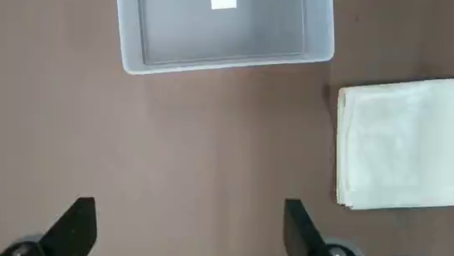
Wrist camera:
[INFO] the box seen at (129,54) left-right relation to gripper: left
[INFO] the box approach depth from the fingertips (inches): 14.6
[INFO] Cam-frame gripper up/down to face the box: up
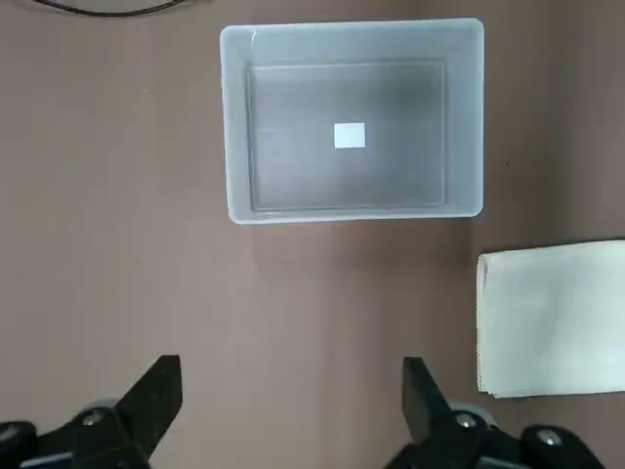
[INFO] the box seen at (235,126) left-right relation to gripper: left
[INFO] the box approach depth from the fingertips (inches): 14.7
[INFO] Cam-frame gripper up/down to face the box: up
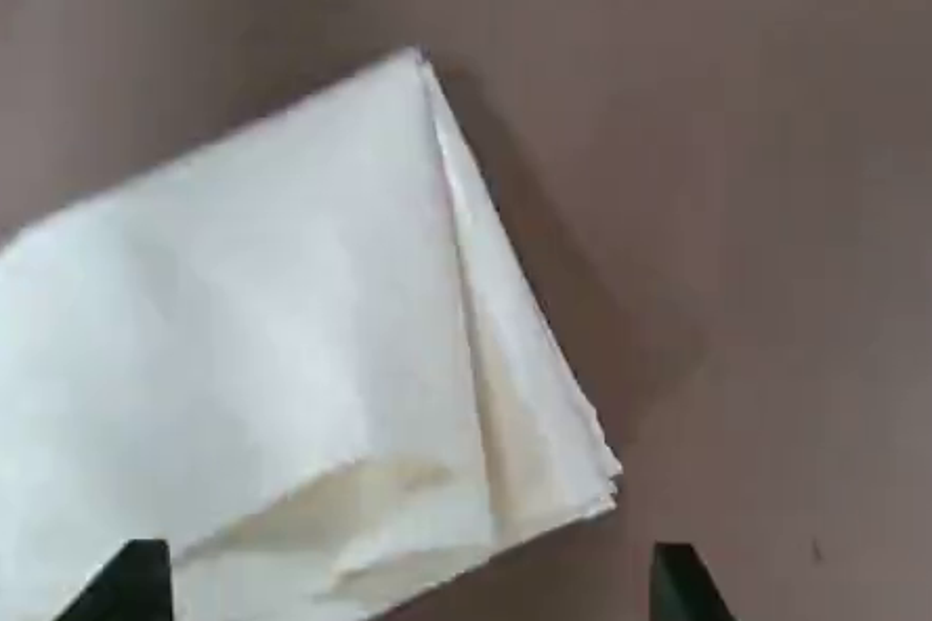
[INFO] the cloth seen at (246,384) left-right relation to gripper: left
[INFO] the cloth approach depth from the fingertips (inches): 5.5
